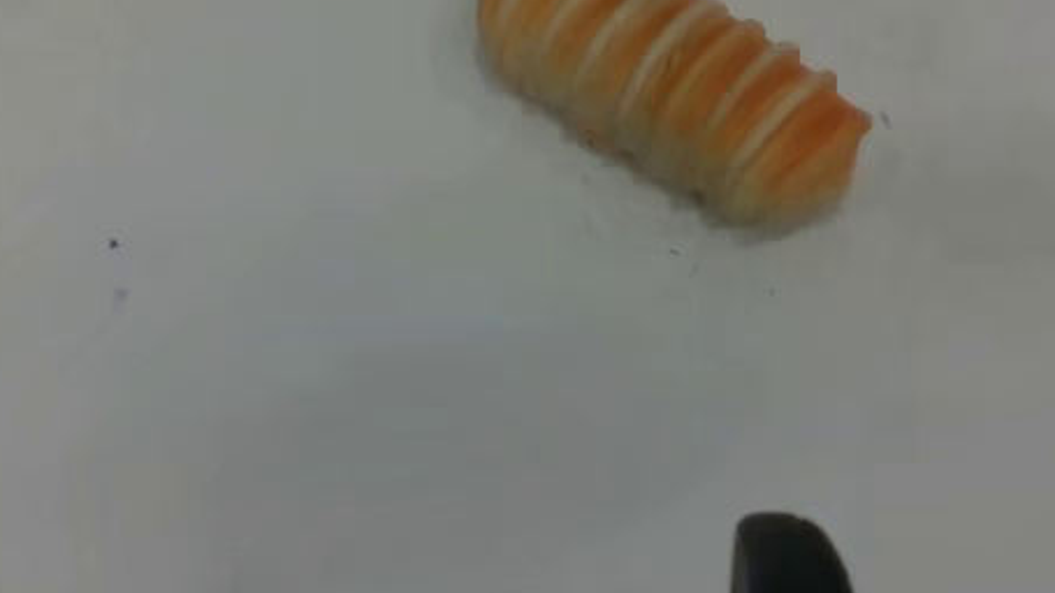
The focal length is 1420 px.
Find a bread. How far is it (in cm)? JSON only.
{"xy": [675, 86], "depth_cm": 46.5}
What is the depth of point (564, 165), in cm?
50.0
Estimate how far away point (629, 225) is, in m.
0.488
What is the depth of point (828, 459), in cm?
44.7
